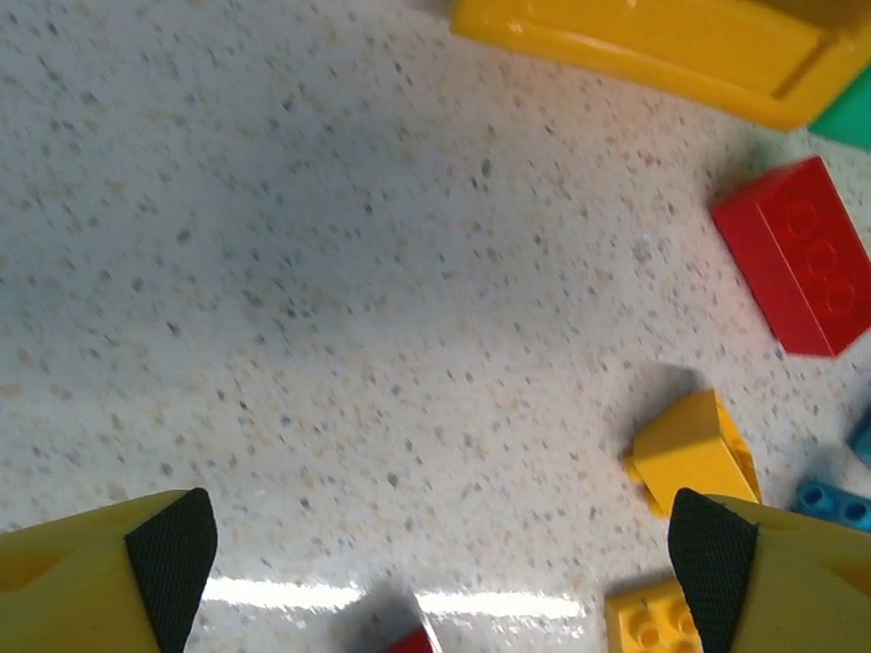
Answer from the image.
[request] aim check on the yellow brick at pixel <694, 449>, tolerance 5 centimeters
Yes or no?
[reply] no
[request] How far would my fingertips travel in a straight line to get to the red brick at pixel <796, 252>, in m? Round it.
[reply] 0.16 meters
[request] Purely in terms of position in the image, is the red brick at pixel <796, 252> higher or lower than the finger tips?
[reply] higher
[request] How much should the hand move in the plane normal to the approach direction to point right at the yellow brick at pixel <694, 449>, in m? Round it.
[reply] right by 0.08 meters / down by 0.04 meters
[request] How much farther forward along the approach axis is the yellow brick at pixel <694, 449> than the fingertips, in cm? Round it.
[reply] 6 centimeters
